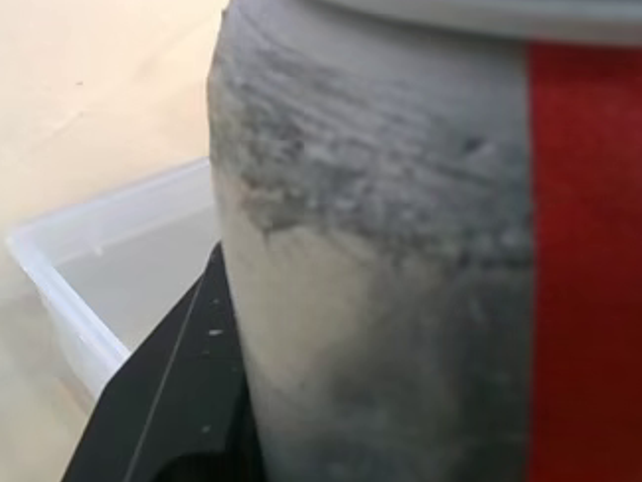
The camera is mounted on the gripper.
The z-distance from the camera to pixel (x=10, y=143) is 327mm.
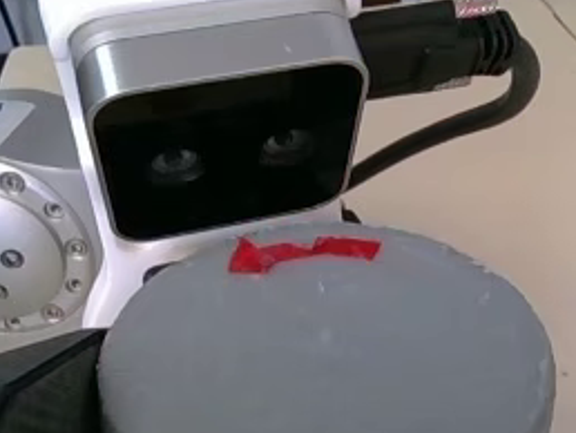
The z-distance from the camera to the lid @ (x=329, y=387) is 82mm.
